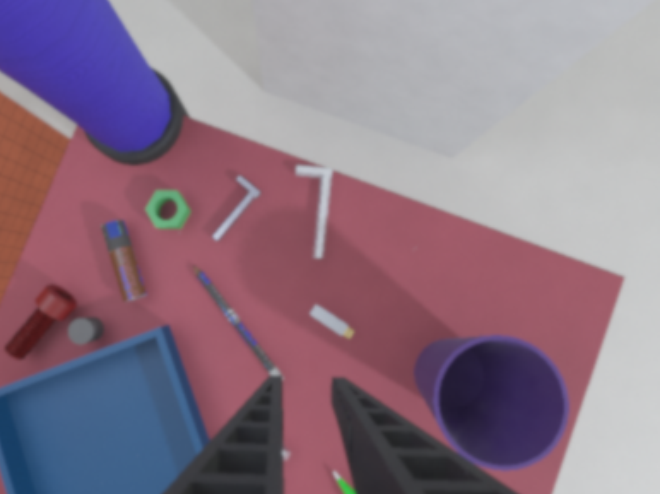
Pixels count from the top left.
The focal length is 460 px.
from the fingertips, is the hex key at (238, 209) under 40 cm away yes
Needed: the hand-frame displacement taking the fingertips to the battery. 14.2 cm left, 2.8 cm up, 24.7 cm forward
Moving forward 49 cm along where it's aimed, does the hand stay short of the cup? no
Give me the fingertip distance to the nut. 29.7 cm
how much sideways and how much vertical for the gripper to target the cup 16.3 cm right, 8.1 cm down
